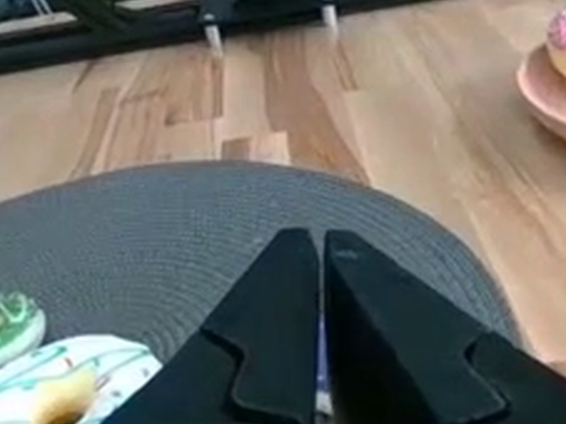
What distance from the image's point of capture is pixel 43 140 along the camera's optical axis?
60.5cm

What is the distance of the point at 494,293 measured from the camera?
1.216ft

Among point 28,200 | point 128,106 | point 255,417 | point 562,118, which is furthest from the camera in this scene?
point 128,106

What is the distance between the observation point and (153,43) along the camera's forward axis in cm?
75.4

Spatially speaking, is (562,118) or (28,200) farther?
(28,200)

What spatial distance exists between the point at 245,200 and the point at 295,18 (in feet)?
1.04

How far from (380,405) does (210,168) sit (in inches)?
17.57

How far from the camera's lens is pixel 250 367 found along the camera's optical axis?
6.8 centimetres

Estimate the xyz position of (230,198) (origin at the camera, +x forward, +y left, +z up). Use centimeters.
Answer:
(47.8, 3.1, 0.9)

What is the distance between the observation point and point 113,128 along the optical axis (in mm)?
602

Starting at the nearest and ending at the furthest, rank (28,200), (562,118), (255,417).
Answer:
(255,417) → (562,118) → (28,200)

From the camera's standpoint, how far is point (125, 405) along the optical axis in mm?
64

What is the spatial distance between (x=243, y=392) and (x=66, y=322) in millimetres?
353

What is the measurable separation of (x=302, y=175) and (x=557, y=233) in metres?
0.15

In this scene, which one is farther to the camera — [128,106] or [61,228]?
[128,106]

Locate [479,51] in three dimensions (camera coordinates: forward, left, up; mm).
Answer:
(619, -151, 124)

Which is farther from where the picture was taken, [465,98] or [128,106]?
[128,106]

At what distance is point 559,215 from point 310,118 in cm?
20.2

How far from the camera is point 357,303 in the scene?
0.08 m

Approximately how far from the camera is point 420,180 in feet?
1.53

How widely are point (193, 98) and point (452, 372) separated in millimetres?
578

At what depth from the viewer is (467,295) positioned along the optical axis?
371mm

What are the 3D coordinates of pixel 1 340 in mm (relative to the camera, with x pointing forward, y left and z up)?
(375, 130, -58)
